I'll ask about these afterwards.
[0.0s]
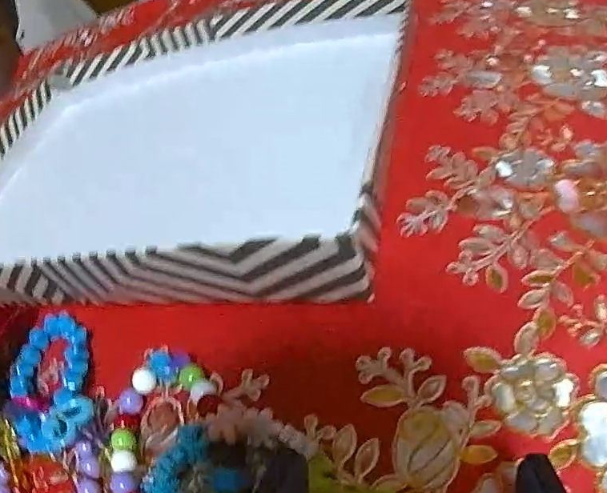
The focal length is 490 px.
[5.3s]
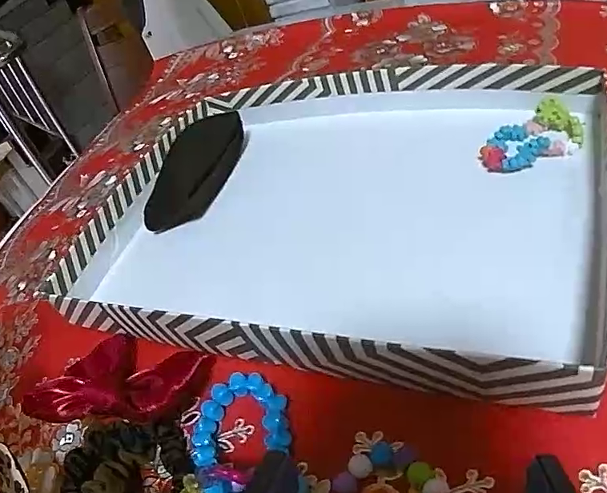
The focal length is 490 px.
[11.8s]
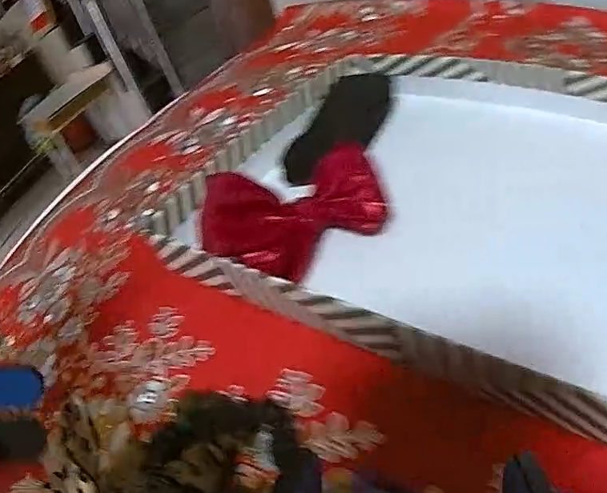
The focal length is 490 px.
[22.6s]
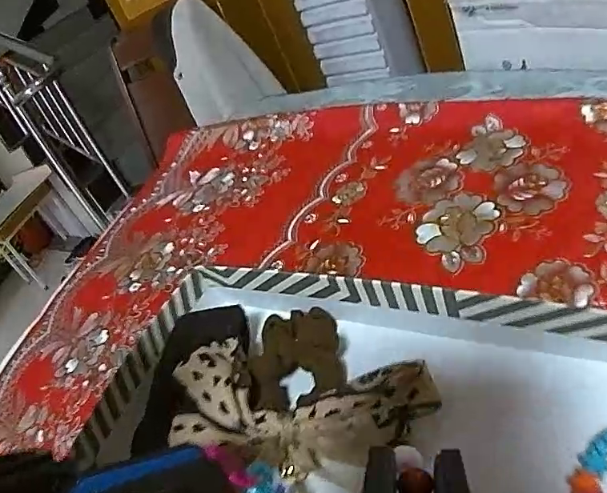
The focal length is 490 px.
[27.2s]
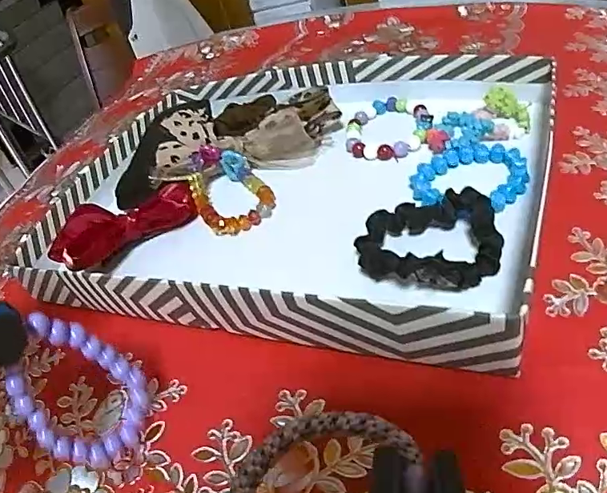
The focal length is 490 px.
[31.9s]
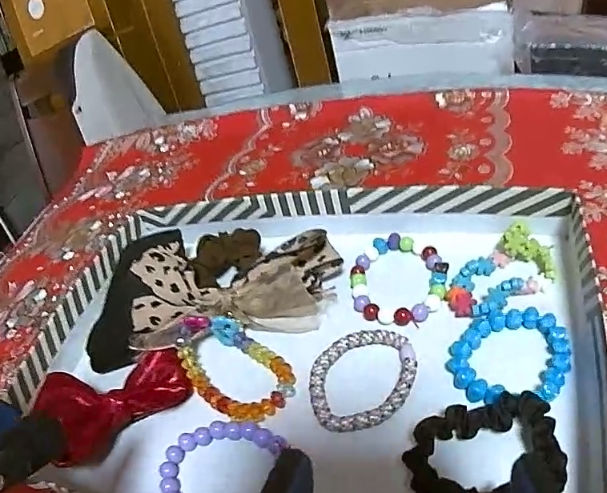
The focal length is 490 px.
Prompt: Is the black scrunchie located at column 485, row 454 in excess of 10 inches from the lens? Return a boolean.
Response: false

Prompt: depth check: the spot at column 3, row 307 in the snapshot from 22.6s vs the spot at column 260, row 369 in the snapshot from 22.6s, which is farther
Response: spot at column 3, row 307 in the snapshot from 22.6s

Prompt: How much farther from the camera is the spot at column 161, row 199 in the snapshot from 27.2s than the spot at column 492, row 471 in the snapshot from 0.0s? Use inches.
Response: 7.8

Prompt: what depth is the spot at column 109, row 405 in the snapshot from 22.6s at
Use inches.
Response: 10.9

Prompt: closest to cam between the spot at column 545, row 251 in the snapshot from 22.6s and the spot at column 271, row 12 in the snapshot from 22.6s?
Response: spot at column 545, row 251 in the snapshot from 22.6s

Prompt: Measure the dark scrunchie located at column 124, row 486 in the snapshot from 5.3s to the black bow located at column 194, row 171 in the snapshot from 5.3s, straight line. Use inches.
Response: 8.6

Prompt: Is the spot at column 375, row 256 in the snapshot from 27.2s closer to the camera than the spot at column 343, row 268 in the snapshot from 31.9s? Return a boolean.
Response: true

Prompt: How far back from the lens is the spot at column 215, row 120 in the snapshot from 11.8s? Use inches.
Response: 19.2

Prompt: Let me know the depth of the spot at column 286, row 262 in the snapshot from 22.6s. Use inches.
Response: 14.0

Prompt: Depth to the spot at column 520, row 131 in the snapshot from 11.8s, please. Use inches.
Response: 11.7

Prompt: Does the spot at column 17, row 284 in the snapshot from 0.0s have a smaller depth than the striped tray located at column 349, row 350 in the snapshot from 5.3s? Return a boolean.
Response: false

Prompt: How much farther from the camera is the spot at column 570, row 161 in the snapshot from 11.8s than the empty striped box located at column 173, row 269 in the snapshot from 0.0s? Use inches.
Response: 3.2

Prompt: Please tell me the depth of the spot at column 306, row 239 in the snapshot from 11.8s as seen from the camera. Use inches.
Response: 10.5

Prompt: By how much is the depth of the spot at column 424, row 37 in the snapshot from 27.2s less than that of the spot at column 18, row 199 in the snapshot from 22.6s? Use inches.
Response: 77.8

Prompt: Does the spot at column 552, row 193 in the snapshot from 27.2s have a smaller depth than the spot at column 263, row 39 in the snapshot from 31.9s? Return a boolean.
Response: true

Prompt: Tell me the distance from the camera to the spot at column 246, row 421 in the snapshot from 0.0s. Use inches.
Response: 5.8

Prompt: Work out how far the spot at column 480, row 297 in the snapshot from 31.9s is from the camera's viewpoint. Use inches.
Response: 10.3

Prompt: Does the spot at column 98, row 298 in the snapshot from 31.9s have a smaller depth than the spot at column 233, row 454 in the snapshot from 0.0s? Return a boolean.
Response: false

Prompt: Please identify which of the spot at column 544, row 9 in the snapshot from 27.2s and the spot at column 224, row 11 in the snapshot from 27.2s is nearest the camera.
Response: spot at column 544, row 9 in the snapshot from 27.2s

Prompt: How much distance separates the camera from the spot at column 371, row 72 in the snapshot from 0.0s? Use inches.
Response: 11.1

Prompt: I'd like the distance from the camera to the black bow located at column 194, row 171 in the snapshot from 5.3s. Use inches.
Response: 13.6

